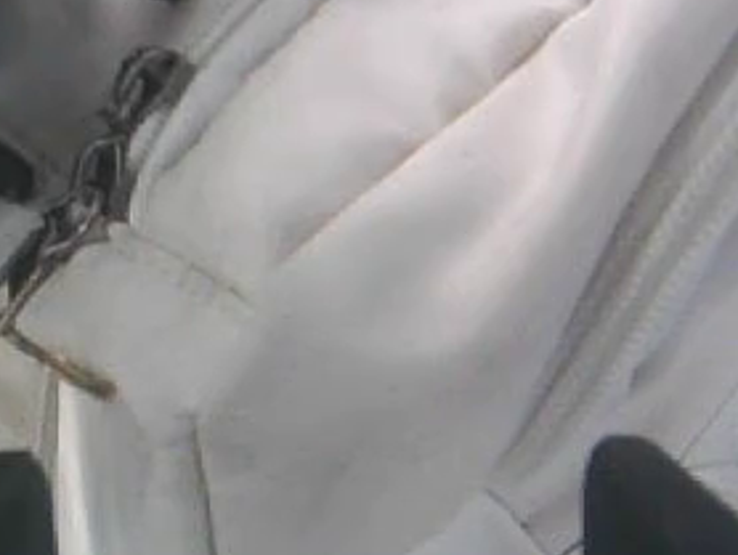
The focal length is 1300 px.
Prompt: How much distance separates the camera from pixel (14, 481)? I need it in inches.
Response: I'd say 4.2 in.

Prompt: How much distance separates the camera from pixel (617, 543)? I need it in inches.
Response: I'd say 4.1 in.

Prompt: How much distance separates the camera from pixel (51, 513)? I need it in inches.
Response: I'd say 4.1 in.

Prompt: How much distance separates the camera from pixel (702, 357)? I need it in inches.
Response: I'd say 11.3 in.

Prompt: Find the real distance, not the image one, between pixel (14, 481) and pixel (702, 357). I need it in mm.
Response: Roughly 205 mm in a straight line.

